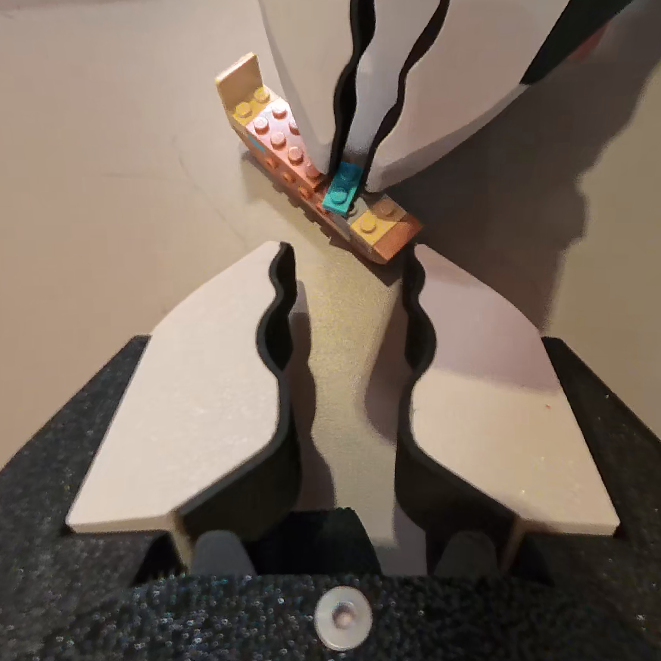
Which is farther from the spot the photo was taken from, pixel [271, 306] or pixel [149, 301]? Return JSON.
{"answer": "pixel [149, 301]"}
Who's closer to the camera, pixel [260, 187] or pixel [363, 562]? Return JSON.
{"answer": "pixel [363, 562]"}
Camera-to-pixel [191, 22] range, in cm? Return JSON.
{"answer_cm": 18.3}
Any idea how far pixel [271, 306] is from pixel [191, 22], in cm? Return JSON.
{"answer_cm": 15.1}
